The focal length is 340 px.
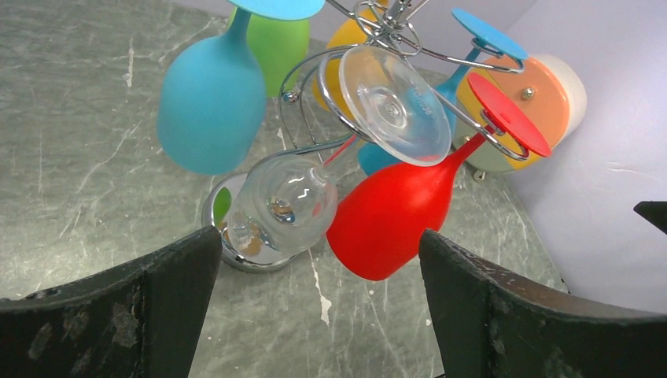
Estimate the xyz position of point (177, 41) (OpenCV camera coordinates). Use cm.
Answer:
(-26.5, -25.6, 57.5)

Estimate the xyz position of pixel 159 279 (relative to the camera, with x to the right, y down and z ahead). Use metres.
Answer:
(-0.049, 0.025, 0.096)

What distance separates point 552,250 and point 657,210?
1.694 ft

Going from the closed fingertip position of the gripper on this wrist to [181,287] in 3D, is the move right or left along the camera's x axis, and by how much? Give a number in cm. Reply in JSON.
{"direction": "left", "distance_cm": 4.3}

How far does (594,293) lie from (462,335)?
0.865 m

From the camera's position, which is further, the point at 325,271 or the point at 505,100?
the point at 325,271

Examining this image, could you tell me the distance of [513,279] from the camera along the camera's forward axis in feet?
0.291

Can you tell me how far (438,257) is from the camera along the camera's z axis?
0.397 feet

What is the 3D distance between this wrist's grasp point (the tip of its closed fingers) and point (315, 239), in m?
0.094

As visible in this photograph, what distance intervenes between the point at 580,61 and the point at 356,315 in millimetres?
767

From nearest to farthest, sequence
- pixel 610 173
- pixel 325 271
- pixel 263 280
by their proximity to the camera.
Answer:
pixel 263 280, pixel 325 271, pixel 610 173

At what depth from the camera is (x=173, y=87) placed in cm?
22.8

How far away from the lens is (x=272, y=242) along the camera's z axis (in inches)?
9.21

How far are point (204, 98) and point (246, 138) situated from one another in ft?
0.166

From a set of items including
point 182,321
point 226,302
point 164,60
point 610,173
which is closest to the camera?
point 182,321

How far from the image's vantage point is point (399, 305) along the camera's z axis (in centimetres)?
51.4

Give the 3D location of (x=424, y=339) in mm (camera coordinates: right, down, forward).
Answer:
(137, 222, 505)

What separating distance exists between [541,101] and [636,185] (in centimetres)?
28.1

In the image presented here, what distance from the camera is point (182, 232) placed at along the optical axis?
420 millimetres

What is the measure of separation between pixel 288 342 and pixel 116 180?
290 mm

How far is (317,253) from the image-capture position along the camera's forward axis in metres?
0.495

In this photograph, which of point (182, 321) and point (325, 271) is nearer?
point (182, 321)

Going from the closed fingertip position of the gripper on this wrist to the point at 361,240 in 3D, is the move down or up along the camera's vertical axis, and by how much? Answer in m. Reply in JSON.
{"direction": "down", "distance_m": 0.022}

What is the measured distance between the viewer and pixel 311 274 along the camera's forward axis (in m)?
0.474

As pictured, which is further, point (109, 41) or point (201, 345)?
point (109, 41)

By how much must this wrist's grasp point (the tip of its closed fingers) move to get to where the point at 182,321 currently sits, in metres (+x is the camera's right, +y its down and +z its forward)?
(-0.043, 0.025, -0.039)

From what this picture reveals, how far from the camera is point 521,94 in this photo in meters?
0.650
